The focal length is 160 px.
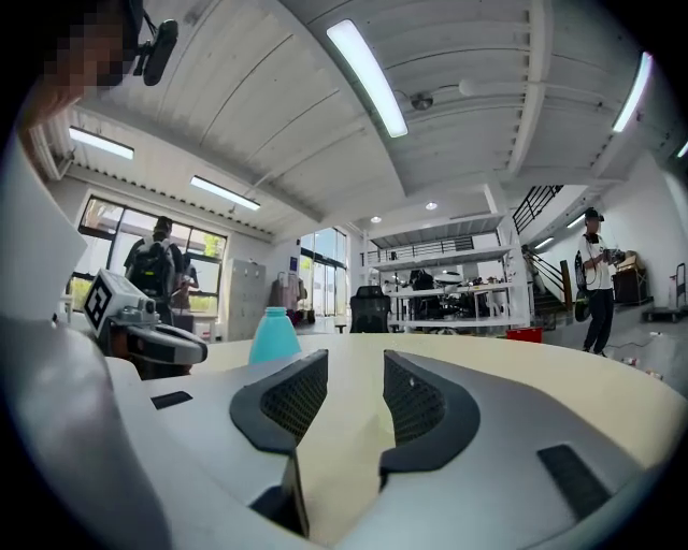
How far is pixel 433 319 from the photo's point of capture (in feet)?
7.571

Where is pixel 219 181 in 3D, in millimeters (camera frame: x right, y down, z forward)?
(-2312, -1628, 2184)

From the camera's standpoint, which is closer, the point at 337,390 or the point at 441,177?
the point at 337,390

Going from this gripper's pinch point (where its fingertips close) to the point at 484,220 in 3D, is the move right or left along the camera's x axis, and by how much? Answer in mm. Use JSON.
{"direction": "right", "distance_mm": 1724}

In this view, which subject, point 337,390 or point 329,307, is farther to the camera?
point 329,307

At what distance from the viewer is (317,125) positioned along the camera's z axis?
1505mm

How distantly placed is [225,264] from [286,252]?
2023 mm

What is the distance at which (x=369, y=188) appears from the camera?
107.44 inches

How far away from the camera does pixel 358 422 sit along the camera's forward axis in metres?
0.153

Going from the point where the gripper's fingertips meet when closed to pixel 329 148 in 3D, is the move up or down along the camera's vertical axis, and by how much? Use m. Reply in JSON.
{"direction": "up", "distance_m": 1.734}

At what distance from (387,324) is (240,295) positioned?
3.264 meters

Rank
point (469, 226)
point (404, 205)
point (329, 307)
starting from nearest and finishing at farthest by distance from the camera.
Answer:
point (469, 226), point (404, 205), point (329, 307)

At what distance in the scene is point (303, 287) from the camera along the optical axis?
5.211 metres

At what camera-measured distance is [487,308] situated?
4045 millimetres

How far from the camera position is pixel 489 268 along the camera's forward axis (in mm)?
4992

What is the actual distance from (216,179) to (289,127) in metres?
1.763

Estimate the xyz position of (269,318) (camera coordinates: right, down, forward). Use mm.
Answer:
(-97, 55, 179)

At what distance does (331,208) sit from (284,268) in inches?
106.14

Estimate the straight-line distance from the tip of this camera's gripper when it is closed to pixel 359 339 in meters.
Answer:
0.564

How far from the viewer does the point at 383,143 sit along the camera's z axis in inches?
63.48

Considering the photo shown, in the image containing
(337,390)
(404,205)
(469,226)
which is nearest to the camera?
(337,390)

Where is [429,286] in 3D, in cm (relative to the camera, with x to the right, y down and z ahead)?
(145.2, 25.1, 279.8)

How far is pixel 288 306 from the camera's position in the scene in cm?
470.1

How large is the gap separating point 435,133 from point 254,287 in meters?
4.531

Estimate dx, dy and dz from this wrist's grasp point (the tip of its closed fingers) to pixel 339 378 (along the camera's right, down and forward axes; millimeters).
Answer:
(-15, 155, 177)

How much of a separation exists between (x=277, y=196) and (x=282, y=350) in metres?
3.104

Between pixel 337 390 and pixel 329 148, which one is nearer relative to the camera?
pixel 337 390
